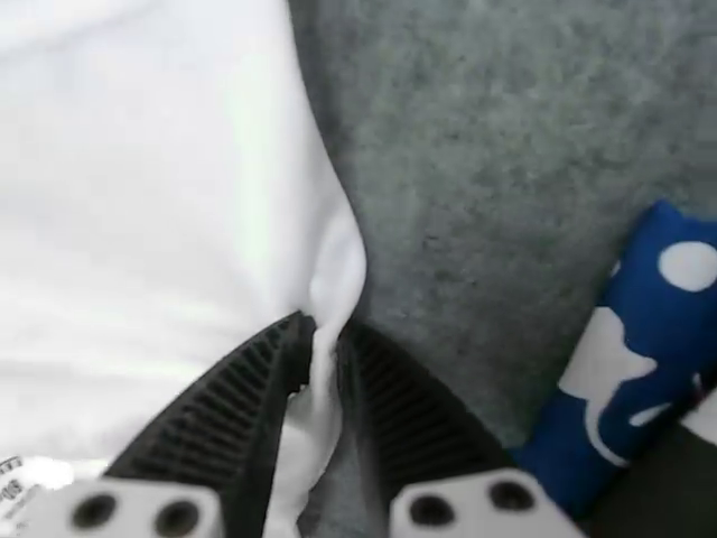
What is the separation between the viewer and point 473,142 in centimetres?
10.8

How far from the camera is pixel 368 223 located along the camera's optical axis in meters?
0.114

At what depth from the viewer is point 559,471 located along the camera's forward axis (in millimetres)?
119

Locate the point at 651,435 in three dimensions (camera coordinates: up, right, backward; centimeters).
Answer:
(-3.7, 6.4, -10.9)

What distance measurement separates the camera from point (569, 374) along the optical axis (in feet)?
0.391

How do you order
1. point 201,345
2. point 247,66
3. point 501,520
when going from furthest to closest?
1. point 201,345
2. point 247,66
3. point 501,520

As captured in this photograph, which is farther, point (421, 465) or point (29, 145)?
point (29, 145)

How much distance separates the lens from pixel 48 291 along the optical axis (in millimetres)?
119

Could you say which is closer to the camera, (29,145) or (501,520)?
(501,520)

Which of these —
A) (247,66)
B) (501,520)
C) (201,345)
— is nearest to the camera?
(501,520)

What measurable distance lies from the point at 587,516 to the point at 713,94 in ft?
0.310

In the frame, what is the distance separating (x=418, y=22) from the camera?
0.331 feet

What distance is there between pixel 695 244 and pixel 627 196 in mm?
17

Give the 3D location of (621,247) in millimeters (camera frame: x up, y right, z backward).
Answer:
(4, 61, -116)

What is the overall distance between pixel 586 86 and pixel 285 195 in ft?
0.217

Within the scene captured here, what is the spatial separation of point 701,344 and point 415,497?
2.85 inches

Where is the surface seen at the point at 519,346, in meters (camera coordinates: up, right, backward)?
(-0.021, 0.041, -0.125)

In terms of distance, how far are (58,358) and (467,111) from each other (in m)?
0.111

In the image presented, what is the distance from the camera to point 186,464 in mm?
83

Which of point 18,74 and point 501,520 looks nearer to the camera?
point 501,520

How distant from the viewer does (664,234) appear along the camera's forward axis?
105 millimetres

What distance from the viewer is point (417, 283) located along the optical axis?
119 mm
